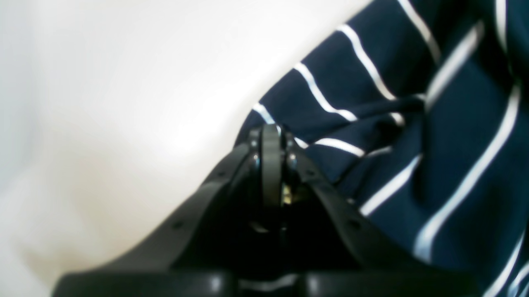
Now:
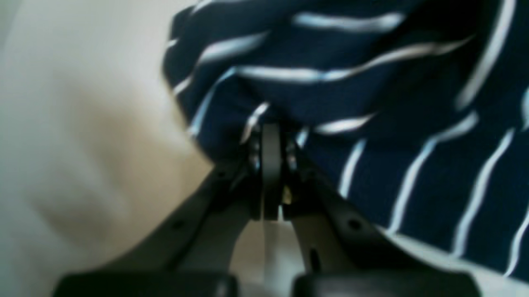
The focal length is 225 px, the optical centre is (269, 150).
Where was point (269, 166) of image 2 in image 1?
moved
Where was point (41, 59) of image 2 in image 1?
out of view
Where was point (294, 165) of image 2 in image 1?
on the gripper
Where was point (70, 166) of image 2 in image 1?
out of view
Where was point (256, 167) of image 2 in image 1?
on the gripper
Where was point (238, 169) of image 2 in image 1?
on the gripper
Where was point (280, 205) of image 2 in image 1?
on the gripper
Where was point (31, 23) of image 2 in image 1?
out of view
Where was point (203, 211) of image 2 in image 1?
on the gripper
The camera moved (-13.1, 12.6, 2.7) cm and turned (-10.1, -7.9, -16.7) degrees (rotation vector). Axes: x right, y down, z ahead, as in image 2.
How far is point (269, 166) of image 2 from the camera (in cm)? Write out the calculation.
Match in image 1: it moved, so can't triangulate
Depth by eye ~ 9.8 cm
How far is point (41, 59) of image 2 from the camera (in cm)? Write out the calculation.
Match in image 1: out of view, so can't triangulate
Depth by eye ~ 15.5 cm
